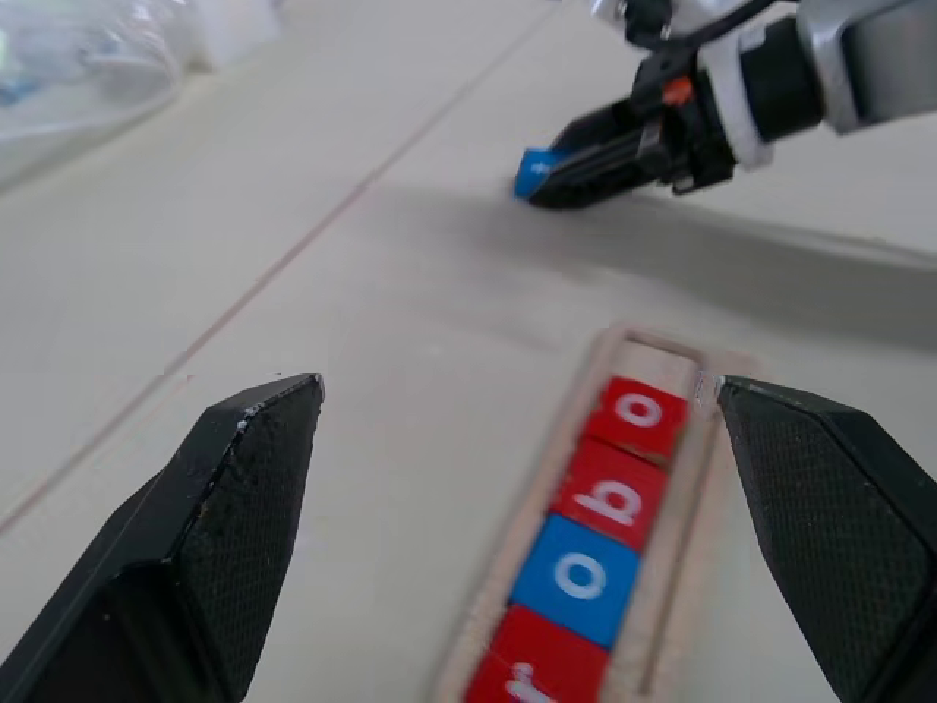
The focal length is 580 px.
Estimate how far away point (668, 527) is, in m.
0.182
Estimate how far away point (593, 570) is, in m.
0.173
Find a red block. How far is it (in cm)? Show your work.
Pixel: (609, 494)
Opposite edges: (568, 472), (656, 513)
Apparent span = sqrt((656 - 568)^2 + (513 - 472)^2) = 97 px
Real span ≈ 3.1 cm
Depth = focal length * real span / apparent span = 580 * 3.1 / 97 = 18.5 cm
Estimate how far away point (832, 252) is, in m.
0.273
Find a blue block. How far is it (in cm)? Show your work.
Pixel: (577, 577)
Opposite edges: (530, 555), (627, 603)
Apparent span = sqrt((627 - 530)^2 + (603 - 555)^2) = 108 px
Real span ≈ 3.1 cm
Depth = focal length * real span / apparent span = 580 * 3.1 / 108 = 16.6 cm
